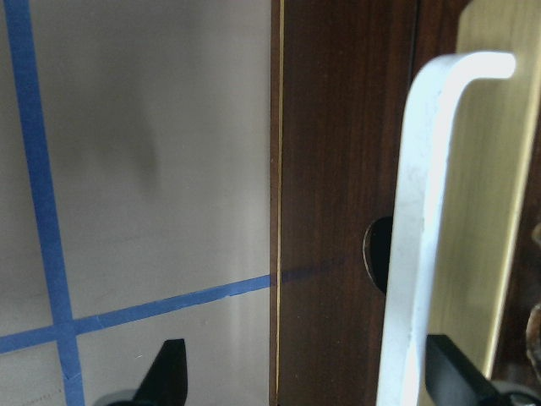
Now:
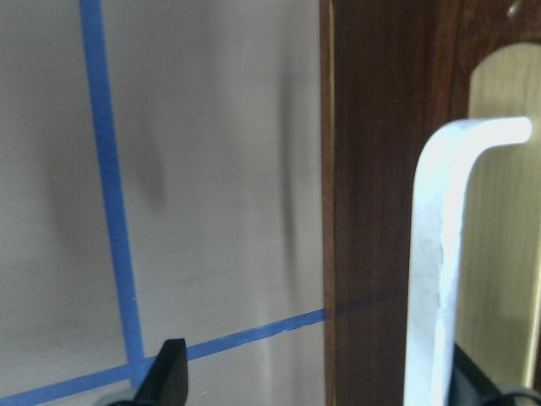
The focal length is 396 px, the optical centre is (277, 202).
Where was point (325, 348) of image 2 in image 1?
[269, 315]
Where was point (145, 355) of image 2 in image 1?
[74, 316]
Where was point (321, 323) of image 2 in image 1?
[267, 289]
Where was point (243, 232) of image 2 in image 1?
[184, 191]
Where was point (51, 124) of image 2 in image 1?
out of view
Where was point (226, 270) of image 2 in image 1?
[164, 230]
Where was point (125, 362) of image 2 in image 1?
[51, 323]
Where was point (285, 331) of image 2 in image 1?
[228, 296]
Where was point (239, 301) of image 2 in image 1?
[179, 264]
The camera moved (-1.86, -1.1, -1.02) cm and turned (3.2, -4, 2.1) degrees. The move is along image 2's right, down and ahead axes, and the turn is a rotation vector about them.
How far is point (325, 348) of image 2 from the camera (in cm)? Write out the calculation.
Same point in image 1: (269, 315)
Lens distortion: small
Without the rotation = (269, 315) rotated by (-3.2, 4, -2.1) degrees = (301, 339)
Disparity in x = 301 - 325 = -24 px
Pixels from centre = 301 - 277 = 24 px
Depth = (focal length * move right - pixels from centre * move ahead) / disparity = (396 * (-1.86) - 24 * (-1.02)) / (-24) = (-736.56 - (-24.48)) / (-24) = -712.08 / (-24) = 29.7 cm
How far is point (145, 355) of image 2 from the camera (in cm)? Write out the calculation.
Same point in image 1: (74, 316)
Lens distortion: small
Without the rotation = (74, 316) rotated by (-3.2, 4, -2.1) degrees = (109, 343)
Disparity in x = 109 - 145 = -36 px
Pixels from centre = 109 - 277 = -168 px
Depth = (focal length * move right - pixels from centre * move ahead) / disparity = (396 * (-1.86) - (-168) * (-1.02)) / (-36) = (-736.56 - 171.36) / (-36) = -907.92 / (-36) = 25.2 cm
